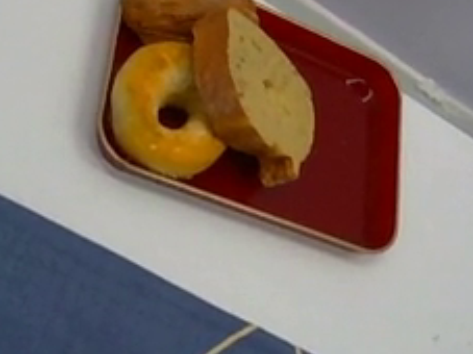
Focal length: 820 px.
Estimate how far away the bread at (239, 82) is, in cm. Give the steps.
Physical size ~ 11.3 cm
Opposite edges: (194, 33), (306, 155)
Size in the image = sqrt((306 - 194)**2 + (155 - 33)**2) = 166 px
Depth = focal length * physical size / size in the image = 820 * 11.3 / 166 = 55.8 cm
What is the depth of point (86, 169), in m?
0.52
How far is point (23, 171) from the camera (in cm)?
49.8
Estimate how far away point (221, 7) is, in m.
0.54
